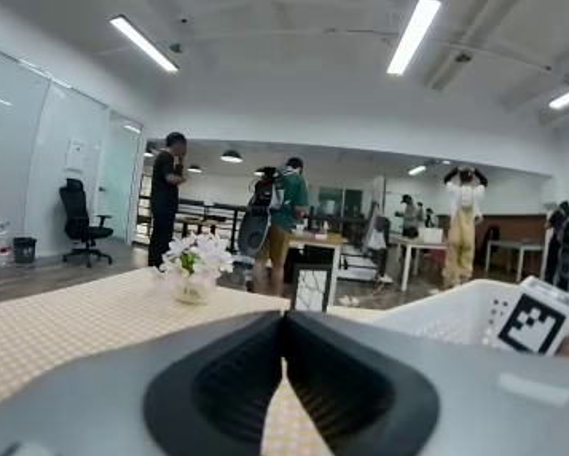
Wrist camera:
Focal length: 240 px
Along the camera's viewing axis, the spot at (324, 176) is 219.8 in out.
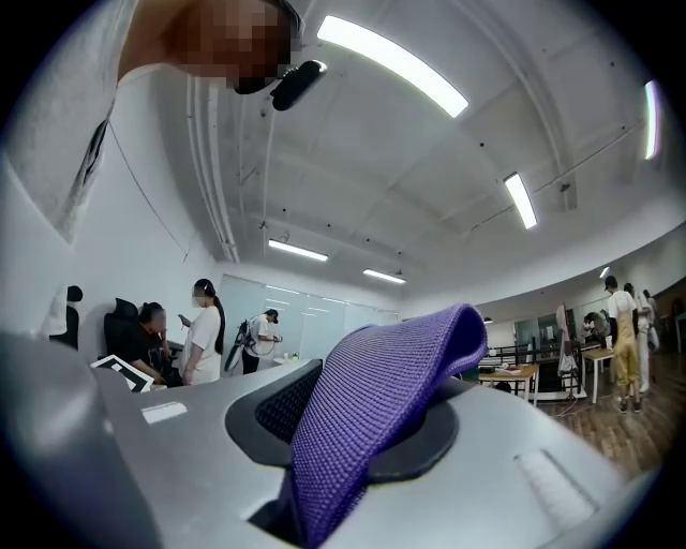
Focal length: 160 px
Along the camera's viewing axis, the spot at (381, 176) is 92.5 in out.
